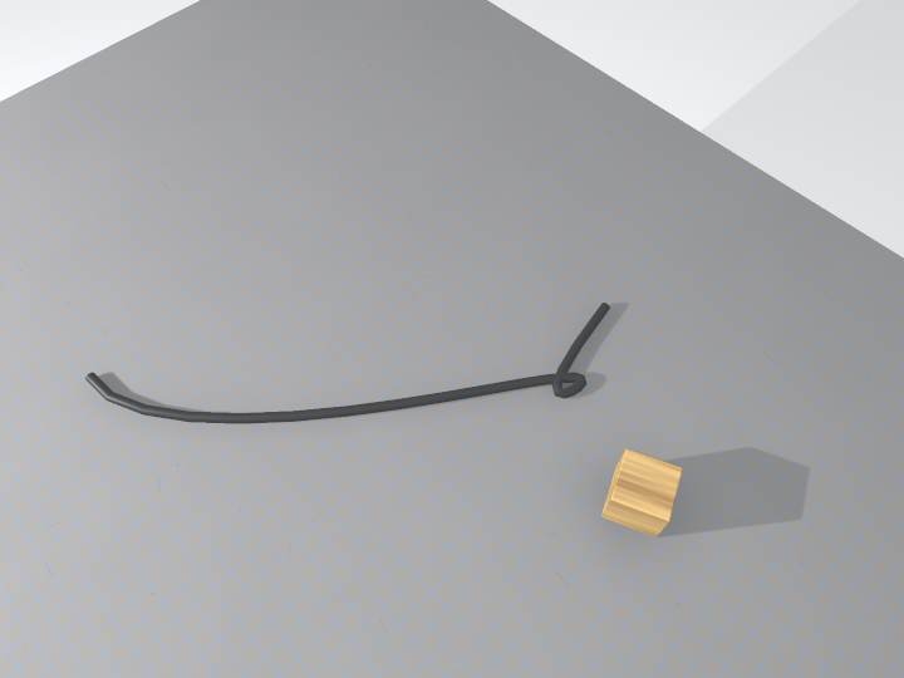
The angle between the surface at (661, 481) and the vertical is 90°.
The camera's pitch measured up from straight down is 31°.
